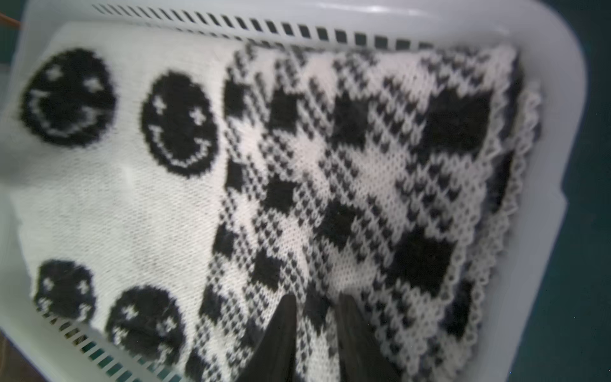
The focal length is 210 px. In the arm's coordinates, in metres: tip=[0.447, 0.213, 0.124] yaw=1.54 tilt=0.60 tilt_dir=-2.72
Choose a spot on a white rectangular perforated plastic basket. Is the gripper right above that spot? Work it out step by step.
White rectangular perforated plastic basket: at (68, 352)
Where the gripper would land: (320, 306)
Gap right in the picture ≈ -0.190 m
Gap up in the picture ≈ -0.057 m
Picture right, in the arm's axes = (cos(yaw), sin(yaw)) = (cos(1.54), sin(1.54)) = (0.031, 1.000)
Picture up, in the arm's axes = (-sin(yaw), cos(yaw)) = (-1.000, 0.031)
Move = gap right × picture right + gap up × picture up = -0.190 × (0.031, 1.000) + (-0.057) × (-1.000, 0.031) = (0.051, -0.192) m
Target = tip + move = (0.447, 0.213) + (0.051, -0.192) = (0.498, 0.021) m
Length of the move = √(0.051² + (-0.192)²) = 0.199 m
Lined up (within 0.02 m)? 0.199 ≥ 0.02, so no
